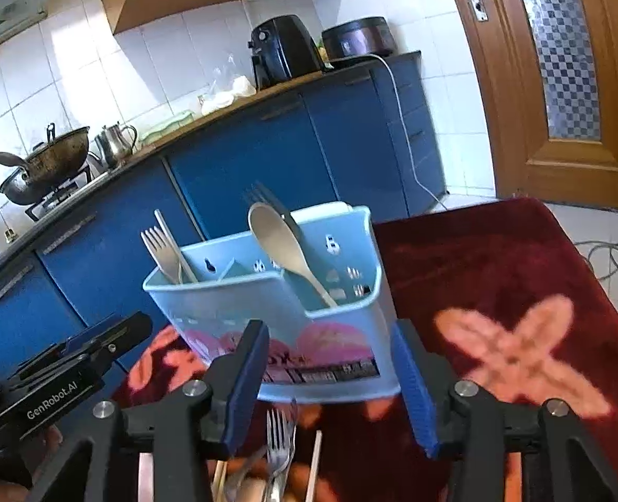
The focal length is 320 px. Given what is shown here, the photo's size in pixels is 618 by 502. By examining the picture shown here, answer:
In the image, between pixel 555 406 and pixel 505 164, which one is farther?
pixel 505 164

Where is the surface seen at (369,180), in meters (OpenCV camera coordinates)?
(0.229, -0.267, 1.182)

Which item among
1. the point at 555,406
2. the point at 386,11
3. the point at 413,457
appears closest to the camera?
the point at 555,406

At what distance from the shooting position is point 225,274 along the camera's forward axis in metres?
0.279

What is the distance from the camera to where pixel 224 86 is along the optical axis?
102.5cm

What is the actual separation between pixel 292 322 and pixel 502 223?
1.036ft

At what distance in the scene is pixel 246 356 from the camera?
0.097m

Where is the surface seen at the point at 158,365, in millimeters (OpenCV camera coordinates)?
(-201, 151, 374)

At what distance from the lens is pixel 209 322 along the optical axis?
236 mm

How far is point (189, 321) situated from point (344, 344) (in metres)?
0.127

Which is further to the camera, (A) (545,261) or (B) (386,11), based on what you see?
(B) (386,11)

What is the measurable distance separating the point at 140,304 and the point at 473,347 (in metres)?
0.723

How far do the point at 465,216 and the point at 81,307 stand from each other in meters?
0.793

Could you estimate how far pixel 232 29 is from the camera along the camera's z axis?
118.8 centimetres

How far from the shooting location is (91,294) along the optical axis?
618 mm

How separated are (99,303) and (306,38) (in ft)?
3.772

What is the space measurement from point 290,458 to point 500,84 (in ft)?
4.808

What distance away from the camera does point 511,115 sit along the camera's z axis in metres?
1.103

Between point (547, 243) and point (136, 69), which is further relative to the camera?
point (136, 69)

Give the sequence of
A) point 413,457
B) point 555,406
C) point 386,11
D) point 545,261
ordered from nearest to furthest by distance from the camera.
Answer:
point 555,406, point 413,457, point 545,261, point 386,11

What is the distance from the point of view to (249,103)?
0.775 meters

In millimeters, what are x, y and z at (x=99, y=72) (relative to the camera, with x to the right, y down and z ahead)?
(-803, -663, 884)

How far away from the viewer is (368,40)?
1158 mm
